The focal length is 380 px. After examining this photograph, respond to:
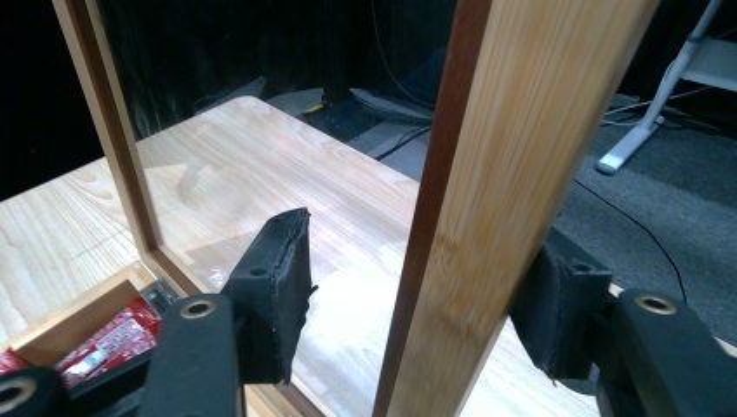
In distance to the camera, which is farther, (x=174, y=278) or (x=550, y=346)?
(x=174, y=278)

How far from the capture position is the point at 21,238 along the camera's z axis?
38.4cm

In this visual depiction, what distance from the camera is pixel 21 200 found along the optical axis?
1.402ft

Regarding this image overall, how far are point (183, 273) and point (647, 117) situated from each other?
183.2 centimetres

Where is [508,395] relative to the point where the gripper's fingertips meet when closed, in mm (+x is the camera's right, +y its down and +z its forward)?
(88, 123, 148)

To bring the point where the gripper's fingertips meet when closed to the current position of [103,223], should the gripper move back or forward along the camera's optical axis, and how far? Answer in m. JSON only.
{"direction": "forward", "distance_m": 0.283}

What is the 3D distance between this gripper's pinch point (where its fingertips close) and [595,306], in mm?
56

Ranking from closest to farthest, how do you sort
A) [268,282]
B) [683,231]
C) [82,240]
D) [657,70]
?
[268,282], [82,240], [683,231], [657,70]

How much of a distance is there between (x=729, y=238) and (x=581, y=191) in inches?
16.85

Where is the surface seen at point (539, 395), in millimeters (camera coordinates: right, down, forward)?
(119, 129, 259)

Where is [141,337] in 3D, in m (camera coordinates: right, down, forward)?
(-0.146, 0.083, 0.241)

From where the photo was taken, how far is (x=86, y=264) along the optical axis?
1.165 feet

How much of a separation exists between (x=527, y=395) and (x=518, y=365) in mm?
21

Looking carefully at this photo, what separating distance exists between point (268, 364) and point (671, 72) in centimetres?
182.9

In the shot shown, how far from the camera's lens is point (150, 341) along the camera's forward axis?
9.36 inches

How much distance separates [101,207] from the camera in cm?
41.3

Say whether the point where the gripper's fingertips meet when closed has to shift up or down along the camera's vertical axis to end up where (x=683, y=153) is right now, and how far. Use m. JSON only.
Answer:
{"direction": "up", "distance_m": 0.221}

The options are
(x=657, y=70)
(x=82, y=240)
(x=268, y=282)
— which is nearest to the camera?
(x=268, y=282)

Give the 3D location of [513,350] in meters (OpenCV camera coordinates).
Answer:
(0.110, 0.107, 0.283)

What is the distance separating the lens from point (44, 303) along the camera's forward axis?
326mm

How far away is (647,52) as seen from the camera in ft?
5.299

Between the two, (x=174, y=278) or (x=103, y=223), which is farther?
(x=103, y=223)

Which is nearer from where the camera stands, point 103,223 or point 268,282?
point 268,282

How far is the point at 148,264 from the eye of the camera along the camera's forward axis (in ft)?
0.835

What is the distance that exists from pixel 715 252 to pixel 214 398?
152.4 cm

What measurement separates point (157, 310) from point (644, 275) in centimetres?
126.4

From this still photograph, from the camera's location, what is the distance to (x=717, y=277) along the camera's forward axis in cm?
106.9
